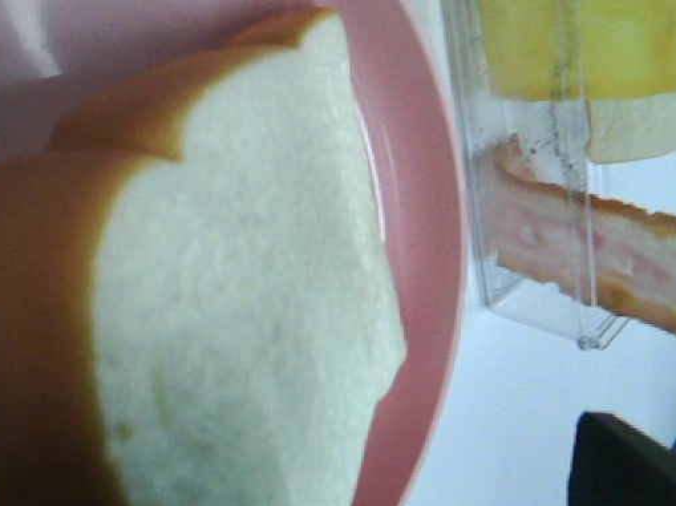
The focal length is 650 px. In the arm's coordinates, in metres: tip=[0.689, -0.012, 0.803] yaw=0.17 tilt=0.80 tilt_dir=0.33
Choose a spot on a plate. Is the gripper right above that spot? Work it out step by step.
Plate: at (8, 63)
Spot straight below the gripper: (145, 364)
Error right in the image: about -0.025 m
Error up in the image: about 0.070 m
Image right, in the arm's axes = (cos(yaw), sin(yaw)) = (cos(0.17), sin(0.17)) = (0.986, 0.169)
Image up, in the arm's axes = (-sin(yaw), cos(yaw)) = (-0.169, 0.986)
Move = error right * image right + error up * image up = -0.025 * (0.986, 0.169) + 0.070 * (-0.169, 0.986) = (-0.036, 0.065) m
Target = tip + move = (0.689, -0.012) + (-0.036, 0.065) = (0.653, 0.053) m
Length of the move = sqrt((-0.036)^2 + 0.065^2) = 0.074 m
Lined up (within 0.02 m)? 0.074 >= 0.02, so no
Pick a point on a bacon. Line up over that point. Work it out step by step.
Bacon: at (658, 264)
Spot straight below the gripper: (145, 364)
Error right in the image: about 0.148 m
Error up in the image: about 0.017 m
Image right, in the arm's axes = (cos(yaw), sin(yaw)) = (cos(0.17), sin(0.17)) = (0.986, 0.169)
Image up, in the arm's axes = (-sin(yaw), cos(yaw)) = (-0.169, 0.986)
Move = error right * image right + error up * image up = 0.148 * (0.986, 0.169) + 0.017 * (-0.169, 0.986) = (0.143, 0.042) m
Target = tip + move = (0.689, -0.012) + (0.143, 0.042) = (0.832, 0.030) m
Length of the move = sqrt(0.143^2 + 0.042^2) = 0.149 m
Lined up before moving (within 0.02 m)? 0.149 >= 0.02, so no
